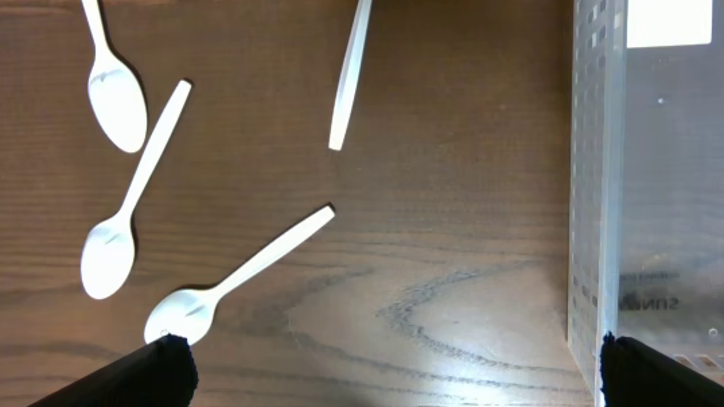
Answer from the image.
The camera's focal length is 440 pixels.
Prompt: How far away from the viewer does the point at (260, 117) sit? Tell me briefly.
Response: The point at (260, 117) sits about 0.294 metres away.

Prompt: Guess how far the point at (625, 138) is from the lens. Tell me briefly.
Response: That's 0.257 metres.

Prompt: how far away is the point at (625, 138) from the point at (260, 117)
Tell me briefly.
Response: ~0.232 metres

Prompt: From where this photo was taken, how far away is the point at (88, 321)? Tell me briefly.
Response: Somewhere near 0.329 metres.

